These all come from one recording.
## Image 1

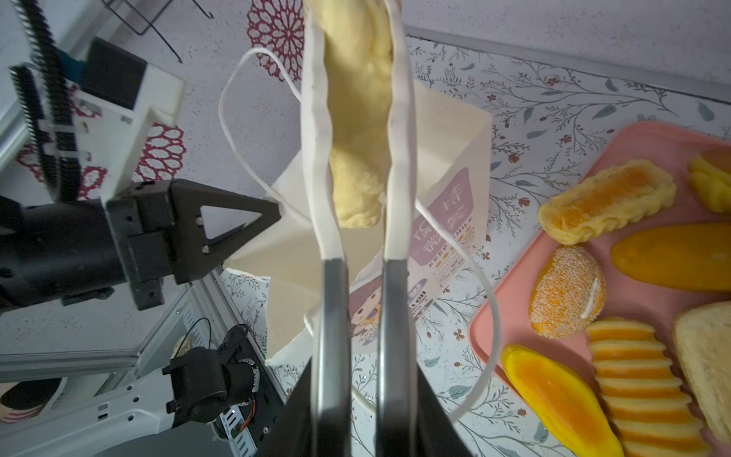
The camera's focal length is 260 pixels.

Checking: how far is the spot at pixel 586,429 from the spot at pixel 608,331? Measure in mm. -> Roughly 95 mm.
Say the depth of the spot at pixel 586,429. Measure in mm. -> Roughly 253 mm.
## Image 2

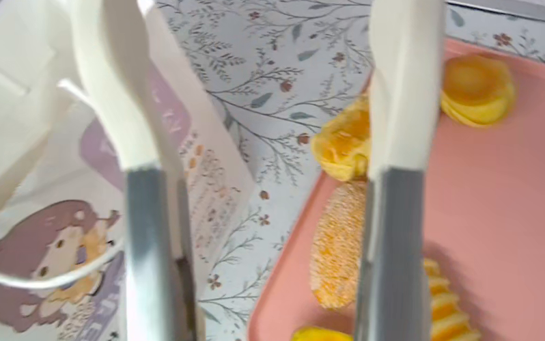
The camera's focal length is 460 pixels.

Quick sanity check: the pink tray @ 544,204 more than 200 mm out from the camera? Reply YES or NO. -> YES.
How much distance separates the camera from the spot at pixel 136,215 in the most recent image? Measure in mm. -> Roughly 73 mm.
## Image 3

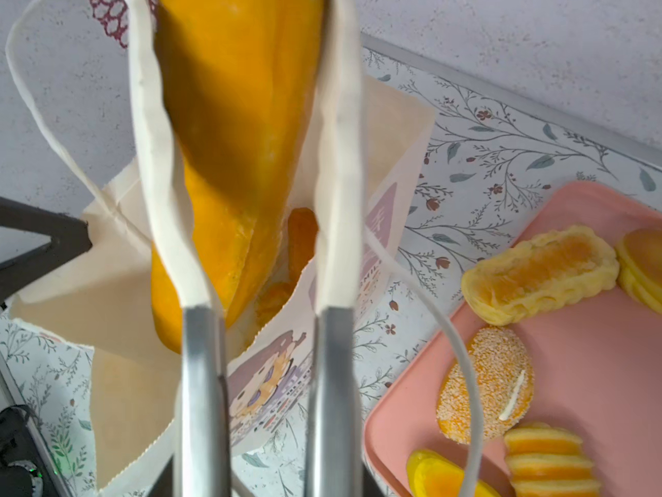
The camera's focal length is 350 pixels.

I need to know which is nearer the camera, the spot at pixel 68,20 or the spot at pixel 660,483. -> The spot at pixel 660,483.
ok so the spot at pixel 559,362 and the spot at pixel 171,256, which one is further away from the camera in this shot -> The spot at pixel 559,362.
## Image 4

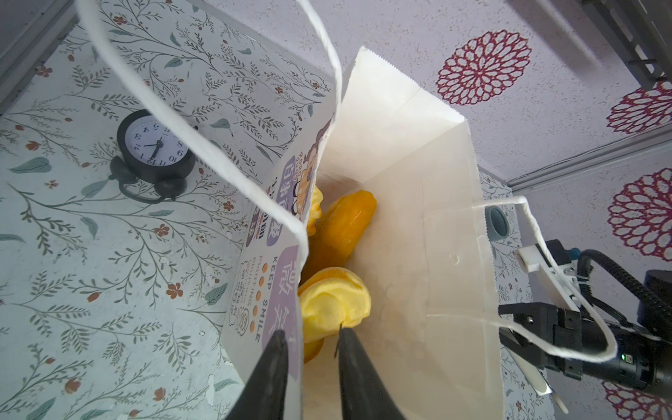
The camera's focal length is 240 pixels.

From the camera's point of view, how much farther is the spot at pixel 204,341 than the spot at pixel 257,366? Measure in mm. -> Roughly 227 mm.
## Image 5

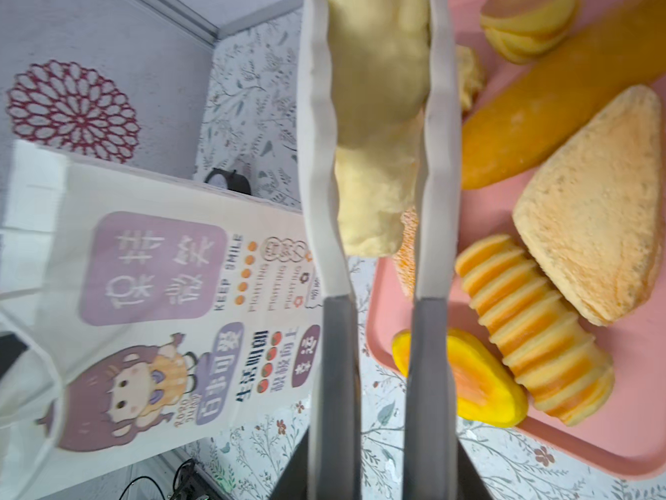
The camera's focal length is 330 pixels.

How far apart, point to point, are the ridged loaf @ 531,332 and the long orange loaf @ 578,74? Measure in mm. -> Roughly 180 mm.
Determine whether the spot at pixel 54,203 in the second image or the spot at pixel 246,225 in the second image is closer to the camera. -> The spot at pixel 54,203 in the second image.
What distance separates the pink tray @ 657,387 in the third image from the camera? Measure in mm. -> Roughly 371 mm.
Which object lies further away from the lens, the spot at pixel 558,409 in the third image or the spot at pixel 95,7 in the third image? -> The spot at pixel 95,7 in the third image.
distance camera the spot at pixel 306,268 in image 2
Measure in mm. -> Roughly 457 mm.
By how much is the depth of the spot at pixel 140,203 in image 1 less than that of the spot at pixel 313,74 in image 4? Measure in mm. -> 381 mm.
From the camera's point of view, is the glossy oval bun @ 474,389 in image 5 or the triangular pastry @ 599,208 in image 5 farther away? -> The glossy oval bun.
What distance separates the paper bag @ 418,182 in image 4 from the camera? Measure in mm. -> Roughly 218 mm.
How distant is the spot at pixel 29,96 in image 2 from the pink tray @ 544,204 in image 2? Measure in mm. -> Roughly 451 mm.
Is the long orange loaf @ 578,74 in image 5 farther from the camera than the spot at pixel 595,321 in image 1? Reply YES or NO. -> NO.
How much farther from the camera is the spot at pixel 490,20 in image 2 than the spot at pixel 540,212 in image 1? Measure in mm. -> 192 mm.
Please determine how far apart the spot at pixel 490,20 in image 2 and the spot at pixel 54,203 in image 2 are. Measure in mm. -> Roughly 500 mm.
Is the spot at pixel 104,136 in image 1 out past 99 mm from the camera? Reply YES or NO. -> YES.
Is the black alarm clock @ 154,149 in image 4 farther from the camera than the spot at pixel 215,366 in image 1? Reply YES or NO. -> NO.
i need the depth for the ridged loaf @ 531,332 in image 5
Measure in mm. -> Roughly 231 mm.
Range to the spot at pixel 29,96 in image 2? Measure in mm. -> Roughly 340 mm.
